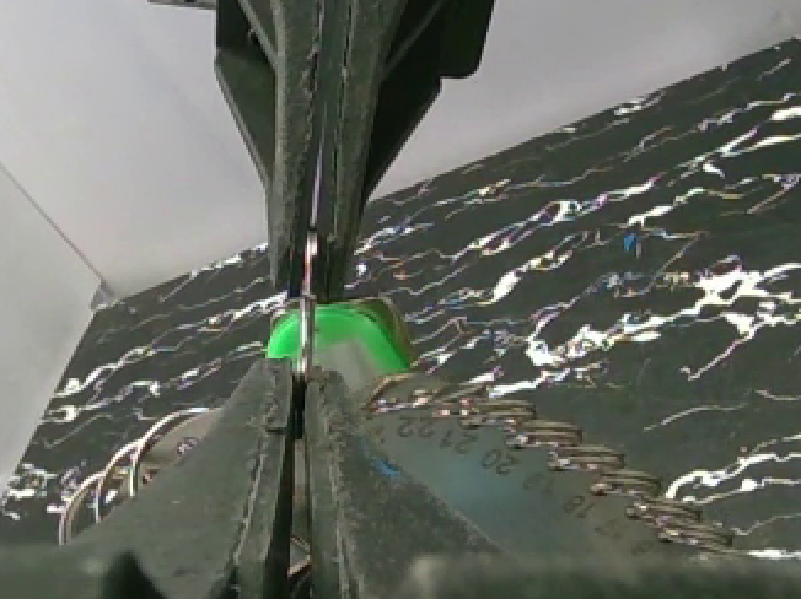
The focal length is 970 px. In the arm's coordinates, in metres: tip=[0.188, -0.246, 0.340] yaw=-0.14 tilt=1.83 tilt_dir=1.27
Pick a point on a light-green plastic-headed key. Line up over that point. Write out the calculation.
Light-green plastic-headed key: pixel (332, 335)
Where the gripper would land: (298, 385)
Error right in the image: about 0.004 m
Error up in the image: about 0.013 m
Image right, in the arm's axes = (cos(yaw), sin(yaw)) = (cos(-0.14), sin(-0.14)) = (0.990, -0.140)
Image up, in the arm's axes = (-sin(yaw), cos(yaw)) = (0.140, 0.990)
Move = error right * image right + error up * image up = 0.004 * (0.990, -0.140) + 0.013 * (0.140, 0.990) = (0.006, 0.012) m
Target = tip + move = (0.188, -0.246) + (0.006, 0.012) = (0.194, -0.234) m
Distance to move = sqrt(0.006^2 + 0.012^2) = 0.013 m
Lined up before the move (within 0.02 m)? 0.013 < 0.02, so yes
